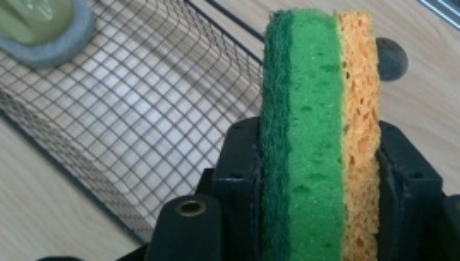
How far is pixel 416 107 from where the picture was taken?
33.8 centimetres

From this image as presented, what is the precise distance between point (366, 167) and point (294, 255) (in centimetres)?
2.3

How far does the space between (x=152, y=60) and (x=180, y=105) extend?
53 mm

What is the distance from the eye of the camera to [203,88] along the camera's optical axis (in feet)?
1.14

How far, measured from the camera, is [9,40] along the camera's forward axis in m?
0.34

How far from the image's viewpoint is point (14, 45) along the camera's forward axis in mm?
342

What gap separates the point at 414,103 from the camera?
339 millimetres

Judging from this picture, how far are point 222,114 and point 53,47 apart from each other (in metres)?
0.15

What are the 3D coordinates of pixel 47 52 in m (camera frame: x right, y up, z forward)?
(-0.154, 0.067, 0.339)

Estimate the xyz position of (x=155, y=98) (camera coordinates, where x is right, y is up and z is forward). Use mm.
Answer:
(-65, 29, 346)

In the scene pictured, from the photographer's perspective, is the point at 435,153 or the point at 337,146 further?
the point at 435,153

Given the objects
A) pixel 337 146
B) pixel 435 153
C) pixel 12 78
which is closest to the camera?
pixel 337 146

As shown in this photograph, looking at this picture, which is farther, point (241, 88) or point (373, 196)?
point (241, 88)

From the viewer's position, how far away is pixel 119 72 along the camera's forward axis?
355 millimetres

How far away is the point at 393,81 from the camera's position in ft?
1.14

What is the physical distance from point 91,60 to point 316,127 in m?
0.32

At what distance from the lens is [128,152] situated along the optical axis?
331 mm

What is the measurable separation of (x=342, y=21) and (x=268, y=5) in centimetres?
30.7

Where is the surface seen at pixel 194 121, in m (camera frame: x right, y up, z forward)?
(-0.030, 0.009, 0.339)

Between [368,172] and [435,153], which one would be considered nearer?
[368,172]

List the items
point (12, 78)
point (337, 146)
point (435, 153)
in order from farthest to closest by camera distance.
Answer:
point (12, 78)
point (435, 153)
point (337, 146)

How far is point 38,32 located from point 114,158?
12.3cm

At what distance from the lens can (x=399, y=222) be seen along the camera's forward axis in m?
0.07
